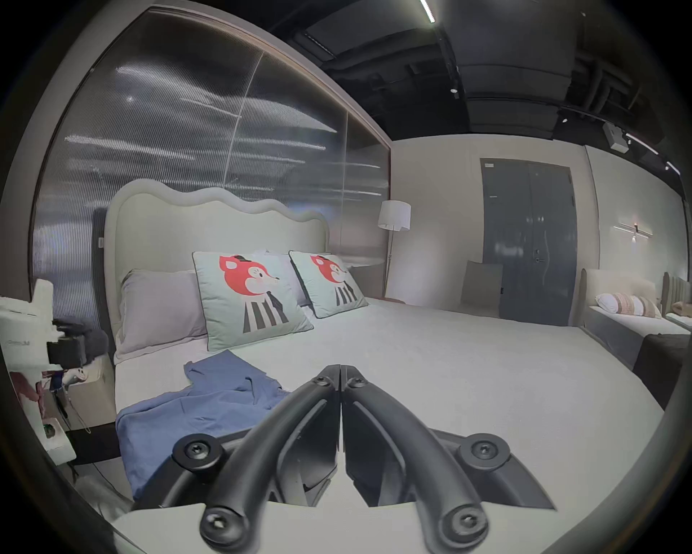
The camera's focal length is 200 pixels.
What's the z-distance of the surface at (446, 387) from the camera?
1) 0.865 m 2) 0.430 m
-> 2
Which one is deeper in the image, the surface at (203, 309) or the surface at (508, 258)?
1) the surface at (203, 309) 2) the surface at (508, 258)
-> 2
farther from camera: the surface at (476, 131) than the surface at (378, 318)?
1) Yes 2) No
-> 1
Tell me the distance from the viewpoint to the surface at (320, 343).
1) 0.691 m 2) 1.316 m
-> 1
